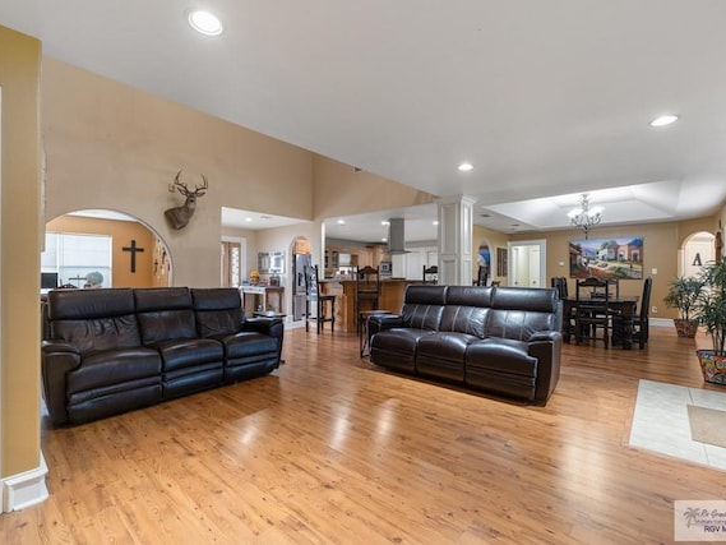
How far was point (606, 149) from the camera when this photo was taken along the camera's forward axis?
11.3 ft

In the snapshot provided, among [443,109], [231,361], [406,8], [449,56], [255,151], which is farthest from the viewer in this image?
[255,151]

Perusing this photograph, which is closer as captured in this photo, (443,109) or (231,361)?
(443,109)

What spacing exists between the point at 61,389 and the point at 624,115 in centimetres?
462

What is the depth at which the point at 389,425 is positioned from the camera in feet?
8.99

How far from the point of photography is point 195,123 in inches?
238

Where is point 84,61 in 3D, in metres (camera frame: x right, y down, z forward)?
(-1.61, -1.22, 2.08)

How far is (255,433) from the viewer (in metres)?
2.59

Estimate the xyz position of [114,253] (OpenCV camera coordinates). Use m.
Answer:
(-5.40, -0.42, 7.82)

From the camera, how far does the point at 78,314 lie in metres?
3.35

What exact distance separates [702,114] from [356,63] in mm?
2587

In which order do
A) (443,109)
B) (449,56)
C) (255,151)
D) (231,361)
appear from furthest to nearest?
(255,151), (231,361), (443,109), (449,56)

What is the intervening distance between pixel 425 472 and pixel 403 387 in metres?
1.56

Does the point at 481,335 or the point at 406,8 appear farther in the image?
the point at 481,335

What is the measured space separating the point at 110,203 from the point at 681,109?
6307mm

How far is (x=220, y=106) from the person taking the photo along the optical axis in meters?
2.67

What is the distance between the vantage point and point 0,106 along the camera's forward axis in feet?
5.61

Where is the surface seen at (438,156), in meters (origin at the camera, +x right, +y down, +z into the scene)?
(0.78, -1.21, 3.76)

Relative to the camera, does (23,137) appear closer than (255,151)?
Yes

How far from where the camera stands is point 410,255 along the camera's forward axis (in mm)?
12579

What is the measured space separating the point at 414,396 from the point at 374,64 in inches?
108

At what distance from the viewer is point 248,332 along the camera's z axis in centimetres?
409

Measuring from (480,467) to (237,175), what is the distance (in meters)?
6.18
